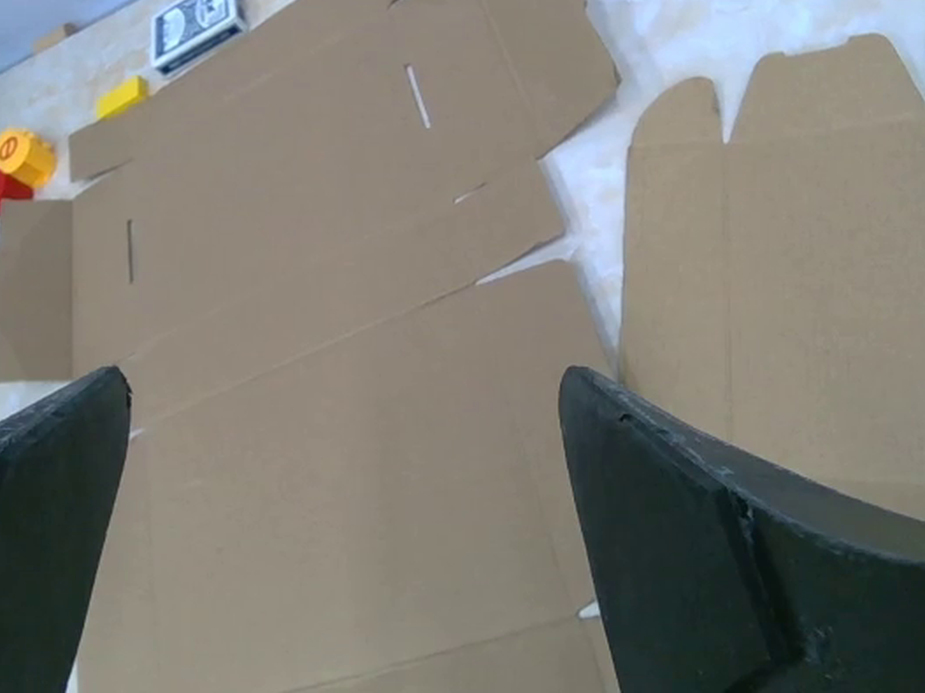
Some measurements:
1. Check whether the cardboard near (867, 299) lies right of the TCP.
yep
